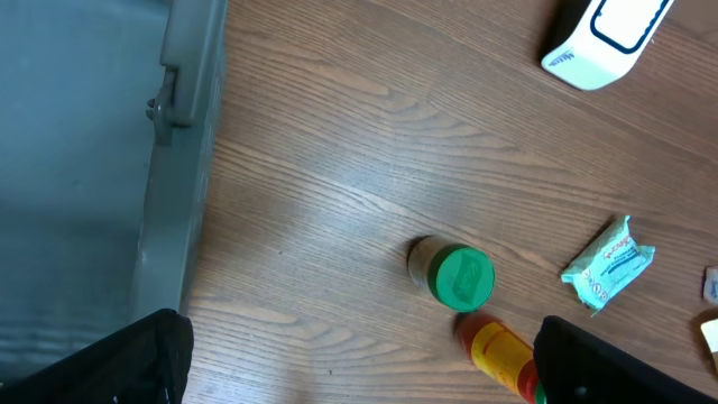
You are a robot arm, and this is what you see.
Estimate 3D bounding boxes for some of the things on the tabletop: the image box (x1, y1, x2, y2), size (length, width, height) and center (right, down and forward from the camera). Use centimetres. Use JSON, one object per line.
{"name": "jar with green lid", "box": [407, 236, 496, 312], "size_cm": [7.1, 6.2, 8.5], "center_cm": [9.5, 7.4, 40.5]}
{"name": "light blue snack packet", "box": [561, 215, 655, 312], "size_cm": [12.3, 7.8, 2.6], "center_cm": [33.3, 8.3, 48.7]}

